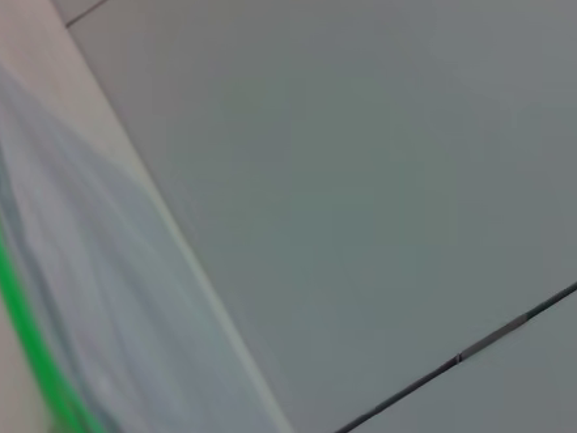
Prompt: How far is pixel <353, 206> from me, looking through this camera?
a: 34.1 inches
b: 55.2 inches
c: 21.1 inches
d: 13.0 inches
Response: c

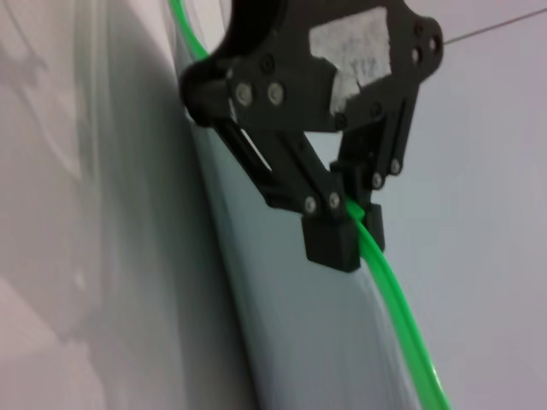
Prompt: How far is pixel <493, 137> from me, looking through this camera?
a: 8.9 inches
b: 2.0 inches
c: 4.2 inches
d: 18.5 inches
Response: d

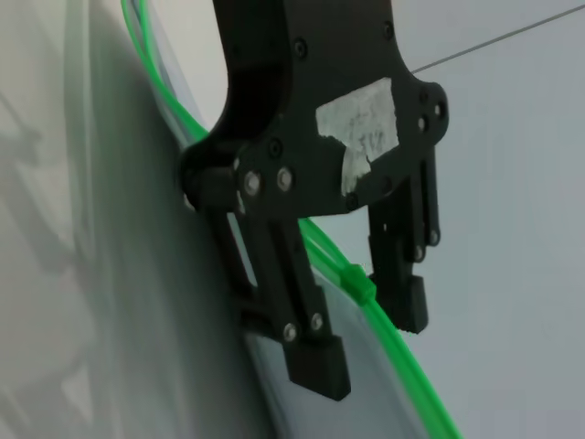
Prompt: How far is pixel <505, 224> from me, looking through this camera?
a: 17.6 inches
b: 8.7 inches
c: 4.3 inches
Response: a

